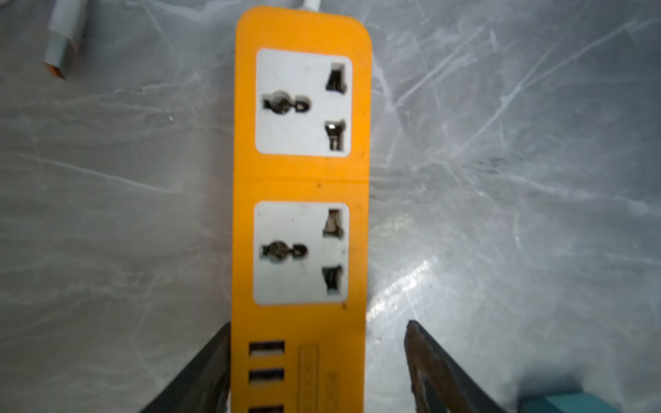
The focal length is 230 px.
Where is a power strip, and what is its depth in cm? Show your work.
Location: (304, 53)
Edges: (233, 209), (368, 211)
Apparent size = √((368 - 233)² + (211 - 209)²) = 135 px
Physical size ≈ 4.8 cm
Distance from the camera = focal length · physical size / apparent size = 230 · 4.8 / 135 = 8.2 cm
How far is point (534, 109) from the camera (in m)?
0.128
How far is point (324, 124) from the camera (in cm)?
8.4
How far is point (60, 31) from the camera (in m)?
0.095
